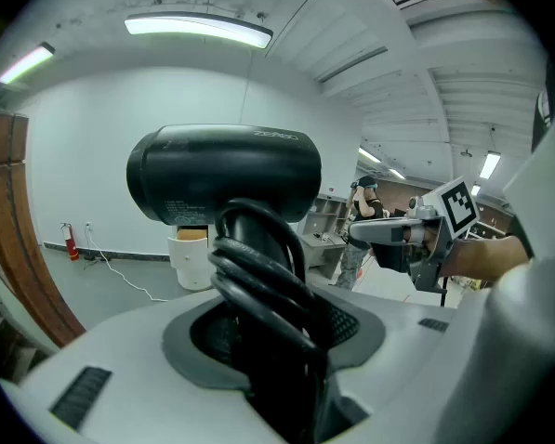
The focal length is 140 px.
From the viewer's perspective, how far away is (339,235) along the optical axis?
2.212 metres

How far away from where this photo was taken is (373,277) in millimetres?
2155

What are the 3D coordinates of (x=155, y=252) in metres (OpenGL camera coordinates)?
(-1.469, -0.375, -1.353)

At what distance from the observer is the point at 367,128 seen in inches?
93.94

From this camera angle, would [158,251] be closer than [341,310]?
No

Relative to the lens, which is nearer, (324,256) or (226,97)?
(226,97)

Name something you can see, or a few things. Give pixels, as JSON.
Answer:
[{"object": "black cord", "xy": [263, 279]}]

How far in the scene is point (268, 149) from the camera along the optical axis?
0.307 ft

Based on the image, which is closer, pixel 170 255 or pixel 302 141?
pixel 302 141

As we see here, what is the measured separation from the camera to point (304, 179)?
103 mm

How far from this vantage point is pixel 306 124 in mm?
1552

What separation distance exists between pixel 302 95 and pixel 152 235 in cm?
249.0

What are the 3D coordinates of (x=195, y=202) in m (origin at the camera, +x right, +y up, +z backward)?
(-0.060, 0.015, -0.094)

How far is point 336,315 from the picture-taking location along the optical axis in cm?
7.1

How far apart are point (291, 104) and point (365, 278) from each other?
2.844 metres

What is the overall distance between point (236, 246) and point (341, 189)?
2.415 meters

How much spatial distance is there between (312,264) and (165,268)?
6.485ft

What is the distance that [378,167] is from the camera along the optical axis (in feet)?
13.494
